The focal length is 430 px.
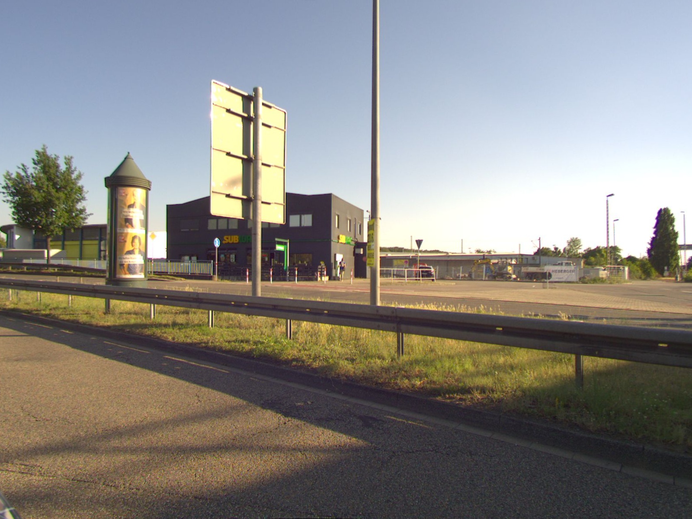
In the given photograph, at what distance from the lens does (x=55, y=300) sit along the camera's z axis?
12271mm

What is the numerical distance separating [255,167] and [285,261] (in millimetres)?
24562

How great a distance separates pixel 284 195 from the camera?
11.6 metres

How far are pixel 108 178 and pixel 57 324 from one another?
8.27 meters

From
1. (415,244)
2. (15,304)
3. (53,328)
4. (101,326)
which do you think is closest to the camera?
(101,326)

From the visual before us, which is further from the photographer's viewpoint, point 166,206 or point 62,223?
point 166,206

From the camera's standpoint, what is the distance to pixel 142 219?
16340 mm

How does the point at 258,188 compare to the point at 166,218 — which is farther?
the point at 166,218

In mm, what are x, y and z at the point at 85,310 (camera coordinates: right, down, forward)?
(-6976, 1328, 11045)

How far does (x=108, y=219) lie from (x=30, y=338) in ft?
29.6

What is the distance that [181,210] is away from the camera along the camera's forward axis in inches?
1658

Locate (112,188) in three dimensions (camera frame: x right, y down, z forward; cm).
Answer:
(-890, -261, 1578)

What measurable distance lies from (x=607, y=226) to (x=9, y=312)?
2297 inches

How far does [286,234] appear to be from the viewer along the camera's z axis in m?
38.4

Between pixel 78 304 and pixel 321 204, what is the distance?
2760cm

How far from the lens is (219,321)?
30.3ft

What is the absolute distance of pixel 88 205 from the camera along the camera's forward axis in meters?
34.8

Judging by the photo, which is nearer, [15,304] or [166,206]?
[15,304]

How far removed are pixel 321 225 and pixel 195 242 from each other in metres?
13.5

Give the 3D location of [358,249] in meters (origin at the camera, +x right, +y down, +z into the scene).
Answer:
(1.16, -1.01, 44.40)

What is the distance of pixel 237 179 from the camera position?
10235 millimetres

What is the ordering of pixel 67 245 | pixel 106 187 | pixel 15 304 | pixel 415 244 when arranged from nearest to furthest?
pixel 15 304
pixel 106 187
pixel 415 244
pixel 67 245

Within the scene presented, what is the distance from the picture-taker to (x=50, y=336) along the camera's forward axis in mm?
7981
